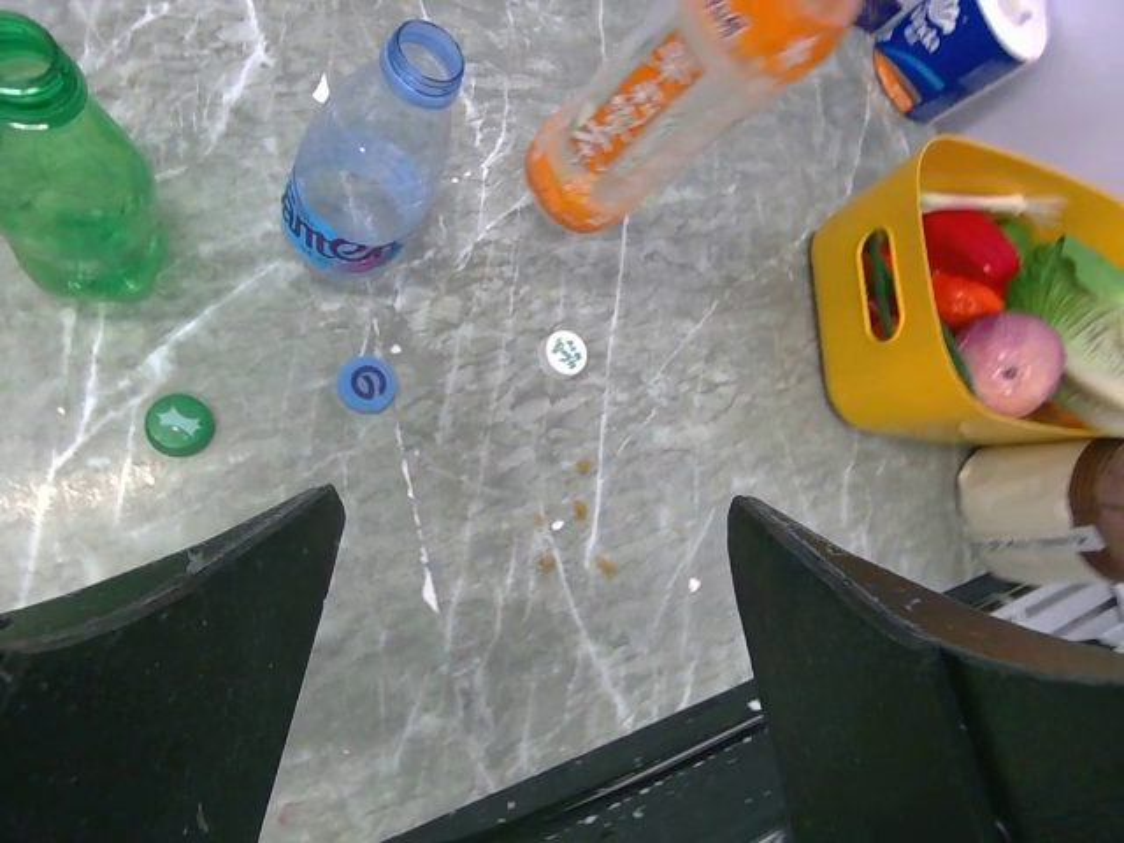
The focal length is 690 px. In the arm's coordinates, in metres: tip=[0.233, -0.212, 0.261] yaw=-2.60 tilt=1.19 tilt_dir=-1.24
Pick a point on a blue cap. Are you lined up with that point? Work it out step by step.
Blue cap: pixel (364, 385)
Spot straight below the gripper: (332, 562)
Offset right in the picture ≈ 0.006 m
Offset up in the picture ≈ 0.096 m
Picture right, in the arm's axes = (cos(yaw), sin(yaw)) = (cos(-2.60), sin(-2.60)) = (-0.857, -0.516)
Picture up, in the arm's axes = (-sin(yaw), cos(yaw)) = (0.516, -0.857)
Move = offset right × picture right + offset up × picture up = 0.006 × (-0.857, -0.516) + 0.096 × (0.516, -0.857) = (0.044, -0.085) m
New position = tip + move = (0.233, -0.212) + (0.044, -0.085) = (0.277, -0.297) m
Distance to move = √(0.044² + (-0.085)²) = 0.096 m
Lined up (within 0.02 m)? 0.096 ≥ 0.02, so no
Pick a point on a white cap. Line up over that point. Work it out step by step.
White cap: pixel (564, 359)
Spot straight below the gripper: (332, 562)
Offset right in the picture ≈ 0.128 m
Offset up in the picture ≈ 0.132 m
Picture right, in the arm's axes = (cos(yaw), sin(yaw)) = (cos(-2.60), sin(-2.60)) = (-0.857, -0.516)
Picture up, in the arm's axes = (-sin(yaw), cos(yaw)) = (0.516, -0.857)
Move = offset right × picture right + offset up × picture up = 0.128 × (-0.857, -0.516) + 0.132 × (0.516, -0.857) = (-0.042, -0.179) m
New position = tip + move = (0.233, -0.212) + (-0.042, -0.179) = (0.191, -0.391) m
Distance to move = √((-0.042)² + (-0.179)²) = 0.184 m
Lined up before the move (within 0.02 m)? 0.184 ≥ 0.02, so no
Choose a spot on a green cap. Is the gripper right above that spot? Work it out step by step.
Green cap: pixel (178, 422)
Spot straight below the gripper: (332, 562)
Offset right in the picture ≈ -0.081 m
Offset up in the picture ≈ 0.063 m
Picture right, in the arm's axes = (cos(yaw), sin(yaw)) = (cos(-2.60), sin(-2.60)) = (-0.857, -0.516)
Picture up, in the arm's axes = (-sin(yaw), cos(yaw)) = (0.516, -0.857)
Move = offset right × picture right + offset up × picture up = -0.081 × (-0.857, -0.516) + 0.063 × (0.516, -0.857) = (0.102, -0.012) m
New position = tip + move = (0.233, -0.212) + (0.102, -0.012) = (0.335, -0.224) m
Distance to move = √(0.102² + (-0.012)²) = 0.103 m
Lined up (within 0.02 m)? 0.103 ≥ 0.02, so no
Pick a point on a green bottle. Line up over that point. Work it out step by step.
Green bottle: pixel (79, 220)
Spot straight below the gripper: (332, 562)
Offset right in the picture ≈ -0.120 m
Offset up in the picture ≈ 0.117 m
Picture right, in the arm's axes = (cos(yaw), sin(yaw)) = (cos(-2.60), sin(-2.60)) = (-0.857, -0.516)
Picture up, in the arm's axes = (-sin(yaw), cos(yaw)) = (0.516, -0.857)
Move = offset right × picture right + offset up × picture up = -0.120 × (-0.857, -0.516) + 0.117 × (0.516, -0.857) = (0.163, -0.038) m
New position = tip + move = (0.233, -0.212) + (0.163, -0.038) = (0.396, -0.250) m
Distance to move = √(0.163² + (-0.038)²) = 0.167 m
Lined up before the move (within 0.02 m)? 0.167 ≥ 0.02, so no
